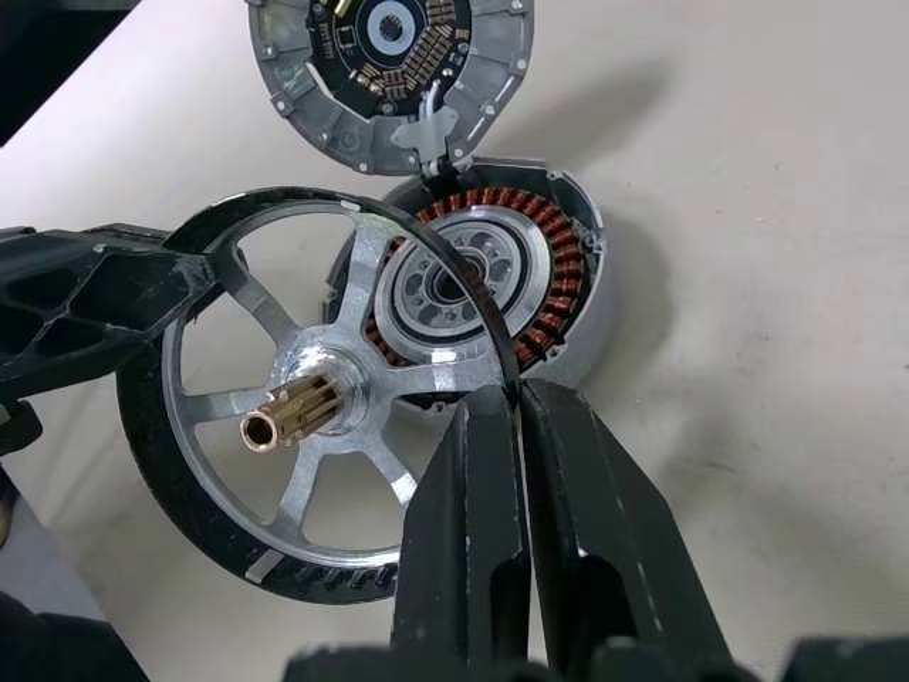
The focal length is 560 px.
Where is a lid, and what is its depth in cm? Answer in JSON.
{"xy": [395, 85], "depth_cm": 18.1}
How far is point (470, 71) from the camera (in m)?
0.174
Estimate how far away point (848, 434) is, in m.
0.125
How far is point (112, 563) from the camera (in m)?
0.203
